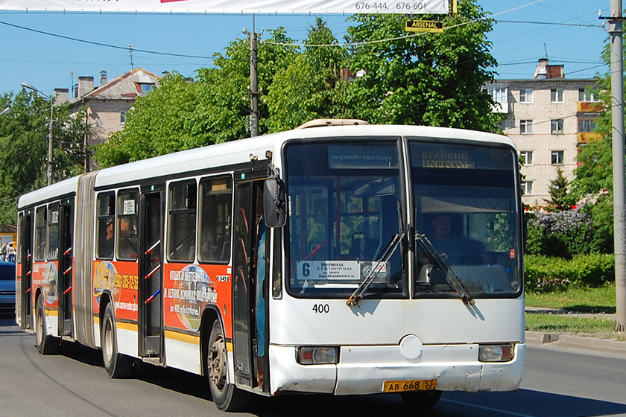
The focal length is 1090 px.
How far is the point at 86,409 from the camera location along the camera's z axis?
1209 centimetres

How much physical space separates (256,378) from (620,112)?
603 inches

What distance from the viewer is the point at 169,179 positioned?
13512 millimetres

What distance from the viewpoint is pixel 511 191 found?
35.8ft

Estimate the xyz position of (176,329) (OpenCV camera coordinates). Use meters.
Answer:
(-1.64, 1.45, 13.08)

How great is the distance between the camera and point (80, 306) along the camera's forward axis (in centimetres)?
1729

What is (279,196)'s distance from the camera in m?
9.93

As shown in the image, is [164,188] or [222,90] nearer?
[164,188]

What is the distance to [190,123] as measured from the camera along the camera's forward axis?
64596 mm

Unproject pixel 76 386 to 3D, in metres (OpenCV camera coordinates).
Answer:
(-3.13, 2.36, 14.44)

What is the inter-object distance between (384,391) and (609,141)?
43.8m

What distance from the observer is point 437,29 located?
77.0ft

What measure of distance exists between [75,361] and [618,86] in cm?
1287

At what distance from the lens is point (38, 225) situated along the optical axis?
2046 centimetres

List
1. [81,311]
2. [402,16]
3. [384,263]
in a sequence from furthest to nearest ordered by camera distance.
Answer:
[402,16] → [81,311] → [384,263]

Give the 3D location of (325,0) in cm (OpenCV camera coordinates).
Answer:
(25, -416, 2185)

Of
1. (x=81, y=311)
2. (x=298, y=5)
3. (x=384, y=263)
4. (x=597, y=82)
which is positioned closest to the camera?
(x=384, y=263)

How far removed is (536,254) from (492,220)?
44.4 meters

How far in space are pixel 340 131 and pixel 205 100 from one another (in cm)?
5470

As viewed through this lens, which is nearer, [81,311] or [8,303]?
[81,311]

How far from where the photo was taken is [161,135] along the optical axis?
234ft

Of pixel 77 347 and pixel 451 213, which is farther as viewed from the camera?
pixel 77 347

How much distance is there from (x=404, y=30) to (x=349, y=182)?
21.0 meters
